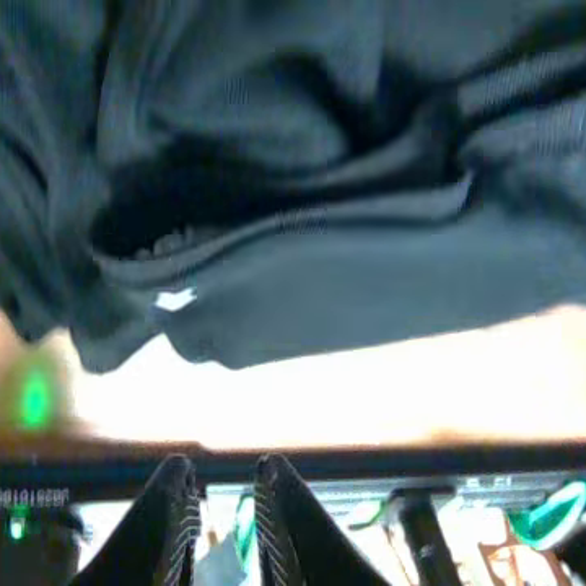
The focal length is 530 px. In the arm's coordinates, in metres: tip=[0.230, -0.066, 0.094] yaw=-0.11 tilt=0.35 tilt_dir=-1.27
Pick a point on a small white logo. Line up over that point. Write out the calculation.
Small white logo: at (170, 300)
Where the gripper would land: (190, 258)
Offset right in the picture ~ -0.006 m
Offset up in the picture ~ -0.016 m
Picture right, in the arm's axes = (cos(yaw), sin(yaw)) = (cos(-0.11), sin(-0.11)) = (0.994, -0.110)
Picture up, in the arm's axes = (-sin(yaw), cos(yaw)) = (0.110, 0.994)
Move = offset right * picture right + offset up * picture up = -0.006 * (0.994, -0.110) + (-0.016) * (0.110, 0.994) = (-0.008, -0.015) m
Goal = tip + move = (0.230, -0.066) + (-0.008, -0.015) = (0.222, -0.081) m
Length of the move = sqrt((-0.008)**2 + (-0.015)**2) = 0.017 m
Lined up already (within 0.02 m)? 0.017 < 0.02, so yes
